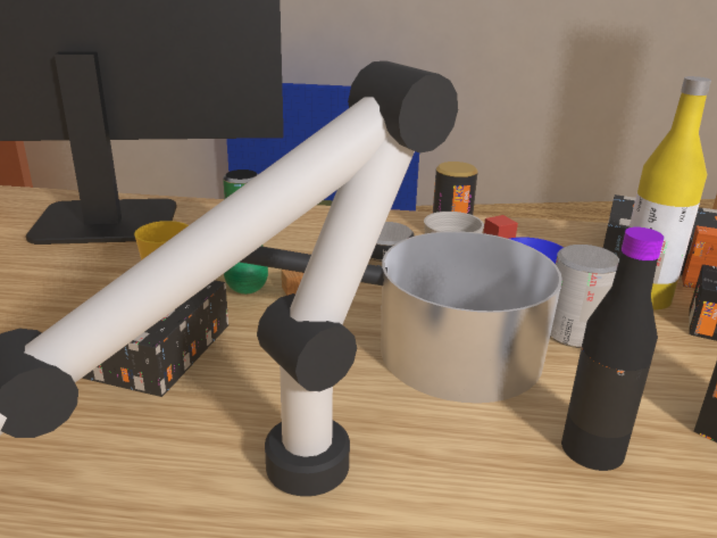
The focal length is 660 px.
nearer of the block at (500, 226) and the spot at pixel (319, 174): spot at pixel (319, 174)
the monitor at (131, 88) depth value (mm): 1019
sensor-to-ball at (246, 278) distance (mm): 872
distance camera to the bottle at (674, 189) (mm): 821
depth to the spot at pixel (156, 240) (mm): 890
camera-to-spot at pixel (96, 108) distance (mm): 1001
the spot at pixel (469, 397) observed depth (mm): 704
